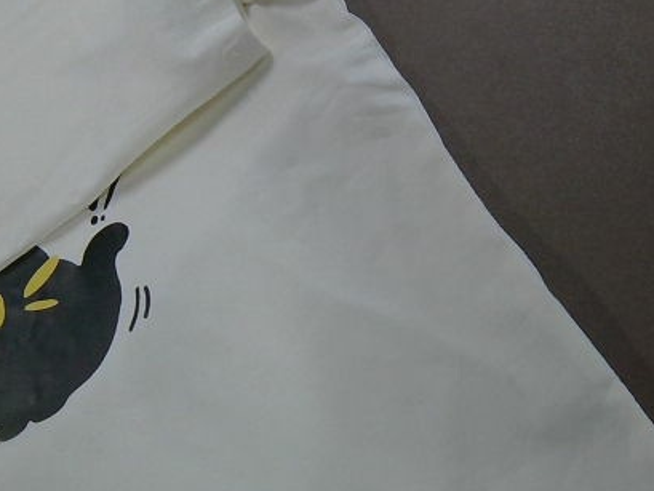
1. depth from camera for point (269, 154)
roughly 339 mm
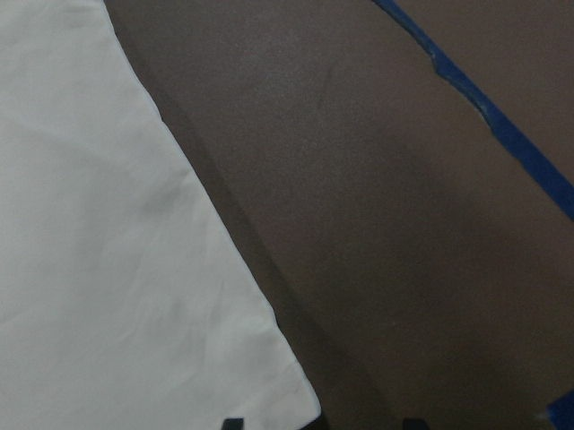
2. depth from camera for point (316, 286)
roughly 177 mm
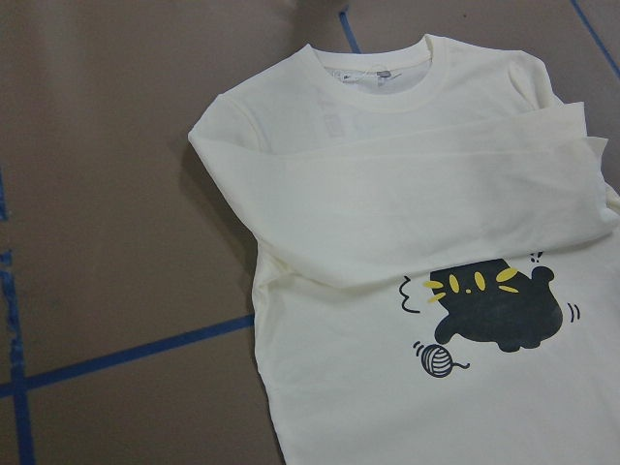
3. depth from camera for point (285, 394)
roughly 380 mm
